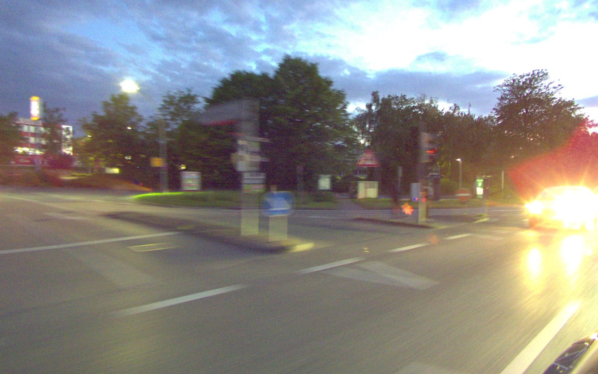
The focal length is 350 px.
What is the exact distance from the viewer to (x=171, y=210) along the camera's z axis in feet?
61.4

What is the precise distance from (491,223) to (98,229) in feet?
47.9

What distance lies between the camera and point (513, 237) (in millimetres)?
10486

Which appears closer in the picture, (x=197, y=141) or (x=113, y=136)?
(x=197, y=141)

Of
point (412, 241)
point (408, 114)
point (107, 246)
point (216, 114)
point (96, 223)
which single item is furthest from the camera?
point (408, 114)

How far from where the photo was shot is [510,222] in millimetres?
14849

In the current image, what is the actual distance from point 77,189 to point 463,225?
38.0 meters

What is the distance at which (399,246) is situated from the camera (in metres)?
8.95

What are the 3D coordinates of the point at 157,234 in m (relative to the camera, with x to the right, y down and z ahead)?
(-4.27, 1.39, 10.45)

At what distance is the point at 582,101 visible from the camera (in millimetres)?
47183

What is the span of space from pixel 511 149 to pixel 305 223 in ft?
162

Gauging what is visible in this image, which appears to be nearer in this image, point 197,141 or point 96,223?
point 96,223

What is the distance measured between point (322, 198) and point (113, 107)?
2918 centimetres

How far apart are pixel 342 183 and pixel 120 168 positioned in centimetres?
2916

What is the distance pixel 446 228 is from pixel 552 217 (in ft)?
12.0

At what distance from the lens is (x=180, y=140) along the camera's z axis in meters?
31.1

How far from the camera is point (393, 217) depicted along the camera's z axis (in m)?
16.5

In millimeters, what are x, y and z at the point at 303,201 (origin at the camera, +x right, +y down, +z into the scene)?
(269, 997, 24736)

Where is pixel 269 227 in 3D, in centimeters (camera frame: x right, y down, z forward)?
(-108, 139, 1270)

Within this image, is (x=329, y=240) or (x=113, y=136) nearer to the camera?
(x=329, y=240)

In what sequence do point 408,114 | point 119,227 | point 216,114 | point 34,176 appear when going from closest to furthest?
point 216,114 < point 119,227 < point 34,176 < point 408,114

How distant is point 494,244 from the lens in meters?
9.34

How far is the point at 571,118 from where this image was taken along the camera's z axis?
46313 millimetres
